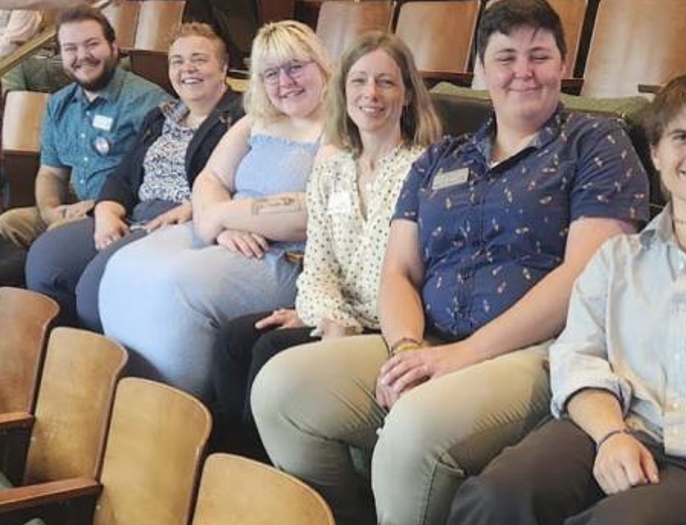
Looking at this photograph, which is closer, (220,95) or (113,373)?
(113,373)

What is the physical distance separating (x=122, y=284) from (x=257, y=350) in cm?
43

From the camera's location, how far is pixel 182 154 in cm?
245

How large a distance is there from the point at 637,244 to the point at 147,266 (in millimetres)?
1081

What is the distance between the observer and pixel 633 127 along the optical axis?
1.65 metres

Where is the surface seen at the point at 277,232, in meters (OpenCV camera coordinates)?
(-0.13, -0.06, 2.03)

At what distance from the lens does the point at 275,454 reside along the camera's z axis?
151 centimetres

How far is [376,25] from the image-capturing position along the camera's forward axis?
303cm

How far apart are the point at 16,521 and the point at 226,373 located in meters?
0.44

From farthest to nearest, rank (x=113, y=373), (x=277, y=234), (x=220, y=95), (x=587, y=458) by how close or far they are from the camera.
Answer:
1. (x=220, y=95)
2. (x=277, y=234)
3. (x=113, y=373)
4. (x=587, y=458)

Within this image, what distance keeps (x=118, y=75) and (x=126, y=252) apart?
2.40 feet

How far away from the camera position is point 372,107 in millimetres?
1769

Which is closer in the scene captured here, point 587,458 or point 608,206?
point 587,458

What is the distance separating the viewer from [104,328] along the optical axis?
7.12ft

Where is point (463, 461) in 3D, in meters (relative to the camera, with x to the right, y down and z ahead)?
(0.15, 0.25, 1.27)

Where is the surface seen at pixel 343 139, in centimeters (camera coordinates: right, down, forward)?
(0, -22, 186)

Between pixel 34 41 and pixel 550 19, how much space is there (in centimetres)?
179

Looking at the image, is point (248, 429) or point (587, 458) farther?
point (248, 429)

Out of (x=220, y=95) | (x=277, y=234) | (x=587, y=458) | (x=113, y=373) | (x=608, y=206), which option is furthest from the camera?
(x=220, y=95)

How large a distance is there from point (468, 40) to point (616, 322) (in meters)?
1.50

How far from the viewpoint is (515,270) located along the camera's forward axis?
1.51 m

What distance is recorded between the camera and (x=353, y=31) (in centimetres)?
311

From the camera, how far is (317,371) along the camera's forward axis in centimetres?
150
